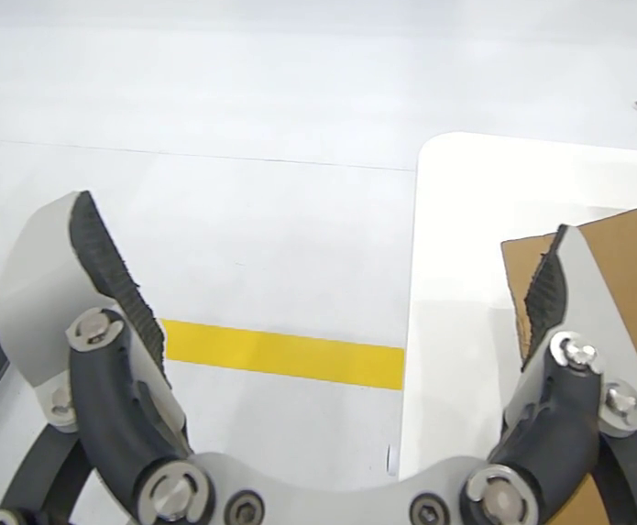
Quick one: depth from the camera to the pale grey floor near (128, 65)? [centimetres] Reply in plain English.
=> Seen from the camera, the pale grey floor near (128, 65) lies at a depth of 183.4 centimetres.
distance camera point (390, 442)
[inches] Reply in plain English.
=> Looking through the camera, point (390, 442) is about 38.4 inches away.
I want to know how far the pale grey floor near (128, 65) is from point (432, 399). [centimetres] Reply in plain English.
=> Straight-line distance, the pale grey floor near (128, 65) to point (432, 399): 201.4 centimetres.
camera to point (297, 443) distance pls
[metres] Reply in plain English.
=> Point (297, 443) is at a depth of 0.979 metres.
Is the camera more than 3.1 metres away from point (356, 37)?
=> No.
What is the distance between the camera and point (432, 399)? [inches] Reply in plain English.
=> The depth of point (432, 399) is 12.1 inches.
